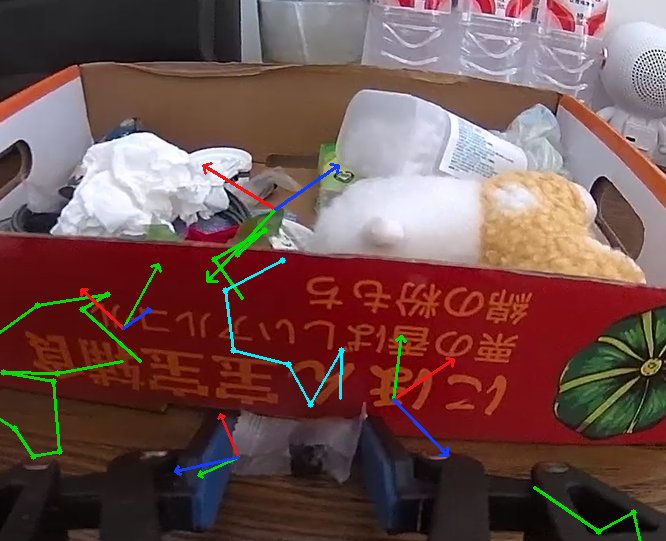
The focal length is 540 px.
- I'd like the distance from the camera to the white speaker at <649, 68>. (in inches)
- 13.8 inches.
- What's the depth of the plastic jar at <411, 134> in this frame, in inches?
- 9.1 inches.
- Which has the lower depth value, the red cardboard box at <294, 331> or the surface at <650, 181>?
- The red cardboard box at <294, 331>.
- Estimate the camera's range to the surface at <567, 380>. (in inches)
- 6.0 inches.
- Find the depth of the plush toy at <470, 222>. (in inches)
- 8.1 inches.
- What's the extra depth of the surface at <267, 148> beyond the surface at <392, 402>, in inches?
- 7.4 inches.
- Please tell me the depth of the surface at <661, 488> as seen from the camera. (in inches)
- 6.2 inches.
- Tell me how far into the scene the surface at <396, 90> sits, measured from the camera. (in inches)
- 12.9 inches.
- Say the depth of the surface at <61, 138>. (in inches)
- 12.2 inches.
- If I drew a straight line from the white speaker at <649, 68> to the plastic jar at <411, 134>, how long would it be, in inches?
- 10.3 inches.
